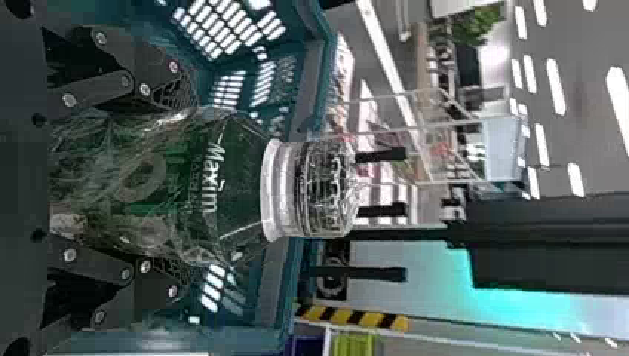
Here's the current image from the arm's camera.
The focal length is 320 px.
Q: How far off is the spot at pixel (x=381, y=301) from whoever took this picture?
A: 1.95 m
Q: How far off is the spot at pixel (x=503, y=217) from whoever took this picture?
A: 1.18 m
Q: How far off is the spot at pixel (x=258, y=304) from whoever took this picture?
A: 0.34 m
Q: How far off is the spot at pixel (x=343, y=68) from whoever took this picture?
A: 3.37 m
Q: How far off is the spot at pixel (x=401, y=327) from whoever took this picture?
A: 1.81 m
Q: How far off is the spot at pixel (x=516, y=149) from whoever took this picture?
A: 1.75 m
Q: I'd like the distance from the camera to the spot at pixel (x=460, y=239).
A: 1.16 m
